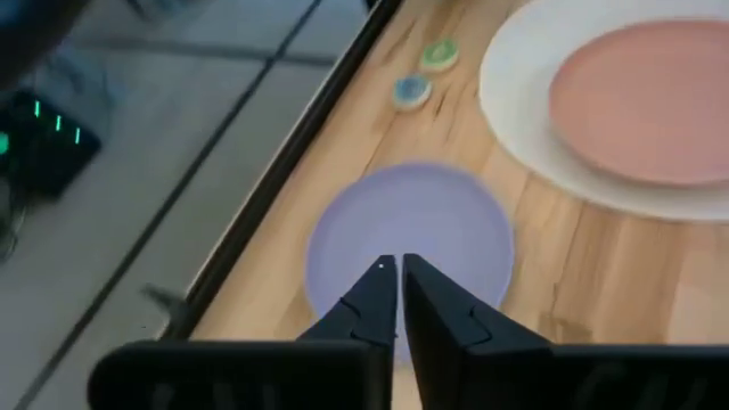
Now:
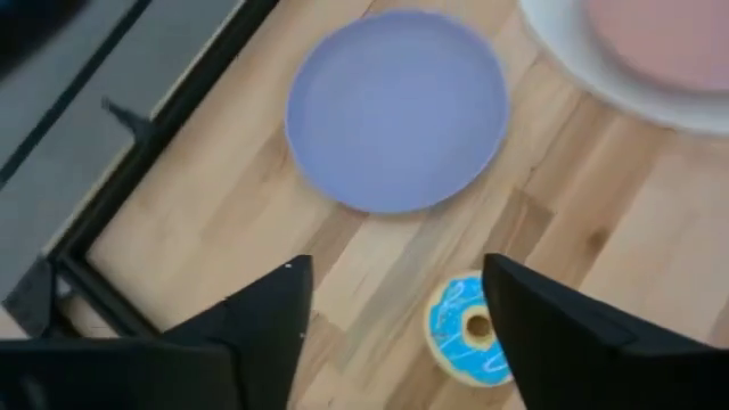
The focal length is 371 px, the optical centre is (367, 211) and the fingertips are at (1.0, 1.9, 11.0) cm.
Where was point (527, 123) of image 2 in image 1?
[536, 243]
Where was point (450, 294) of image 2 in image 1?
out of view
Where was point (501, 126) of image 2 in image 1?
[509, 254]
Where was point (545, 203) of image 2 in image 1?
[578, 322]
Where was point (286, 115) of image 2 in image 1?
[305, 277]
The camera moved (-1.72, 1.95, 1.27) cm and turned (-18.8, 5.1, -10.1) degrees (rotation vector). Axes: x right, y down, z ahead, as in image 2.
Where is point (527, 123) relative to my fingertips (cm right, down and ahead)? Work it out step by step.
In image 1: (536, 243)
Lens distortion: small
Without the rotation = (536, 243) rotated by (18.8, -5.1, 10.1) degrees = (502, 147)
Parallax in x = 502 - 527 = -25 px
Pixels from centre = 502 - 367 = 135 px
Depth = (focal length × move right - pixels from centre × move ahead) / parallax = (371 × (-1.72) - 135 × 1.27) / (-25) = (-638.12 - 171.45) / (-25) = -809.57 / (-25) = 32.4 cm
Right of the camera ≈ 14.2 cm
Down from the camera ≈ -7.7 cm
From the fingertips = (right, down, depth) - fingertips = (14.2, -7.7, 32.4) - (1.0, 1.9, 11.0) = (13.2, -9.6, 21.4) cm
Would the fingertips close on that exact spot? no
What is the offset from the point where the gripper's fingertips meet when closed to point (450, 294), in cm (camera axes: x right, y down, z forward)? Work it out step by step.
In image 1: out of view, so can't triangulate
Depth by eye ≈ 27.9 cm
Right of the camera = (x - centre x) × depth / focal length = (450 - 367) × 27.9 / 371 = 6.2 cm
Down from the camera = (y - centre y) × depth / focal length = (294 - 211) × 27.9 / 371 = 6.2 cm
From the fingertips = (right, down, depth) - fingertips = (6.2, 6.2, 27.9) - (1.0, 1.9, 11.0) = (5.2, 4.3, 16.9) cm
Would the fingertips close on that exact spot? no
